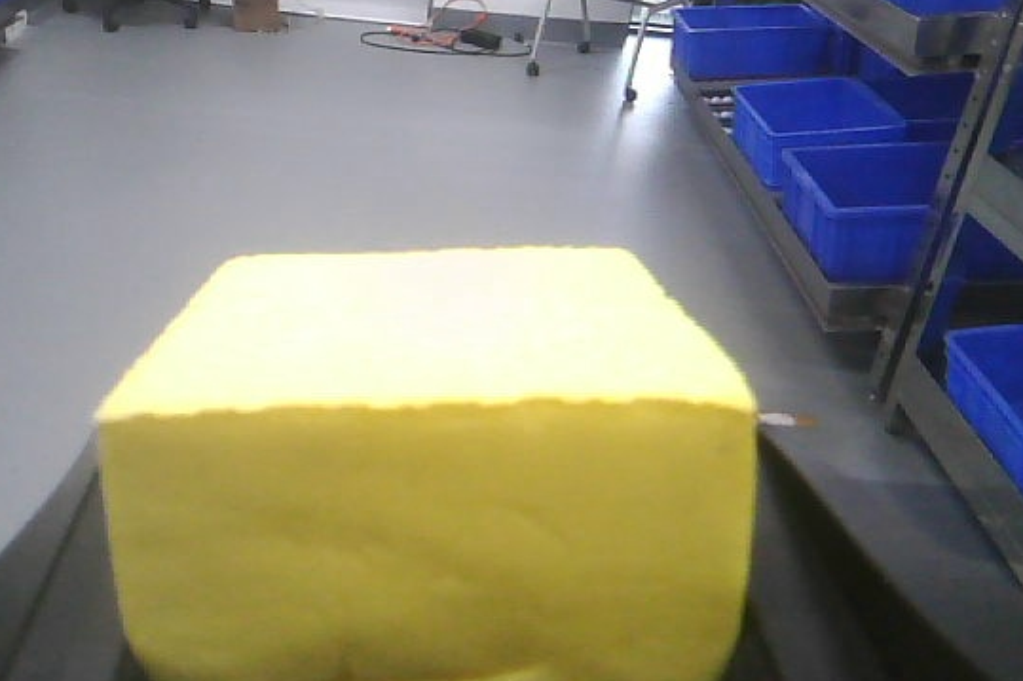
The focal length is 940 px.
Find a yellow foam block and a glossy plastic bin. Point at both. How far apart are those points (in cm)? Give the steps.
Yellow foam block: at (422, 486), depth ≈ 7.6 cm
Glossy plastic bin: at (991, 361), depth ≈ 167.2 cm
Difference across the image ≈ 101.0 cm
Depth difference = 167.2 - 7.6 = 159.6 cm
Distance = √(difference across the image² + depth difference²) = √(101.0² + 159.6²) = 188.9 cm
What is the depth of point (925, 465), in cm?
174.5
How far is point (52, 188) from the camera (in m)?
2.565
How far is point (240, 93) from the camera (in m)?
3.361
